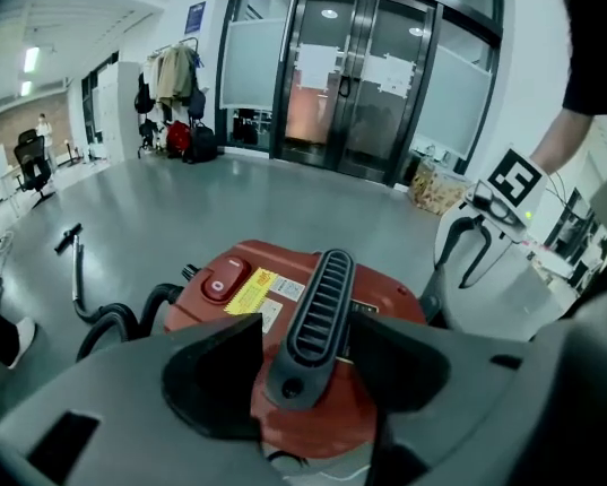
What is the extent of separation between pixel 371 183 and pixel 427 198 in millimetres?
738

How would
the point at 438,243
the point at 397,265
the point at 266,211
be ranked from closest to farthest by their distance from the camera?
the point at 438,243 → the point at 397,265 → the point at 266,211

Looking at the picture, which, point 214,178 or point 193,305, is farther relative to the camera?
point 214,178

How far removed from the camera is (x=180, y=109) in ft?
5.361

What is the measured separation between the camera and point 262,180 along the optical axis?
1.575 m

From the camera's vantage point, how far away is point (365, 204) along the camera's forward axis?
150.2cm

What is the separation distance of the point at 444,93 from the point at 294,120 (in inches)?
75.44

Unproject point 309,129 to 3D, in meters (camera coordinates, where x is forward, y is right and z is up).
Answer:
(1.905, 0.066, 1.447)

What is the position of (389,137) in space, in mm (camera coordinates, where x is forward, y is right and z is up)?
(1722, 1053, 1282)

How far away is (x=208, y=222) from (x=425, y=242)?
59.88 inches

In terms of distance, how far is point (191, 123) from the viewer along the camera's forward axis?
1.596 metres

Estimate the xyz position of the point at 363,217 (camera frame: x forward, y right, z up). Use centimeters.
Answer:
(128.3, 47.0, 19.6)

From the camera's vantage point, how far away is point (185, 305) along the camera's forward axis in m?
0.144

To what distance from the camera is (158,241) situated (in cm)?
76.3

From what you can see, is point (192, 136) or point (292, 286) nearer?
point (292, 286)

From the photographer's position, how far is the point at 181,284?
619 mm

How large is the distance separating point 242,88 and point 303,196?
1866 millimetres

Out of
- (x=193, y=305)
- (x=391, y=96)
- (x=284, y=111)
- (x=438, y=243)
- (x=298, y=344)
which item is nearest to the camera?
(x=298, y=344)

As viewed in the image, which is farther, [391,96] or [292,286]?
[391,96]

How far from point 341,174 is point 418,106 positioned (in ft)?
4.204

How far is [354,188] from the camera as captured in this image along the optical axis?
1.783m

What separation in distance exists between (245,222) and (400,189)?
1996 mm

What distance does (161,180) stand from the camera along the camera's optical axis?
1323 mm
